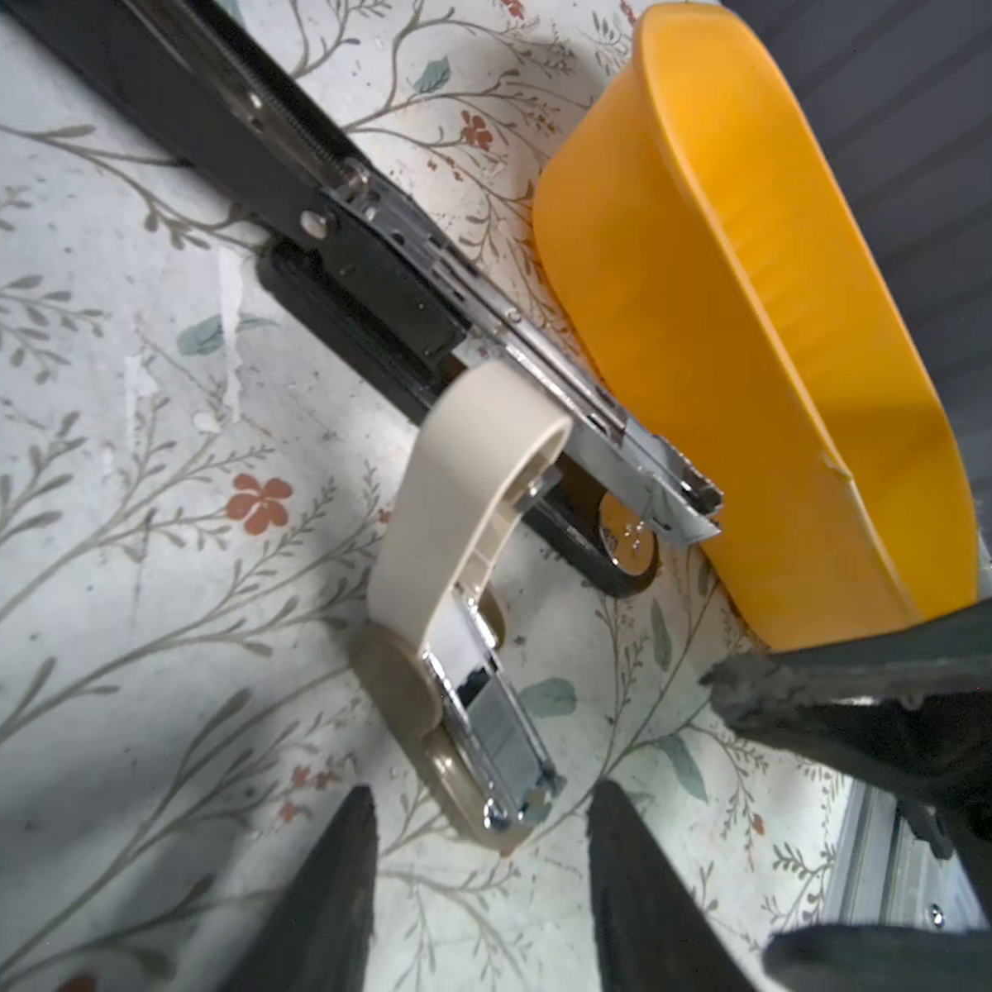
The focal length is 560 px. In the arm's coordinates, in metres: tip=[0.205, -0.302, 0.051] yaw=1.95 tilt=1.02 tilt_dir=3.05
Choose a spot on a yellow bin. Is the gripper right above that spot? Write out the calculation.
Yellow bin: at (709, 266)
Going straight down, the gripper lands at: (370, 800)
Offset right in the image ~ 0.066 m
Offset up in the image ~ 0.130 m
Image right, in the arm's axes = (cos(yaw), sin(yaw)) = (cos(1.95), sin(1.95)) = (-0.370, 0.929)
Image up, in the arm's axes = (-sin(yaw), cos(yaw)) = (-0.929, -0.370)
Move = offset right * image right + offset up * image up = 0.066 * (-0.370, 0.929) + 0.130 * (-0.929, -0.370) = (-0.145, 0.013) m
Target = tip + move = (0.205, -0.302) + (-0.145, 0.013) = (0.060, -0.289) m
Distance to move = sqrt((-0.145)**2 + 0.013**2) = 0.146 m
Lined up (within 0.02 m)? 0.146 >= 0.02, so no
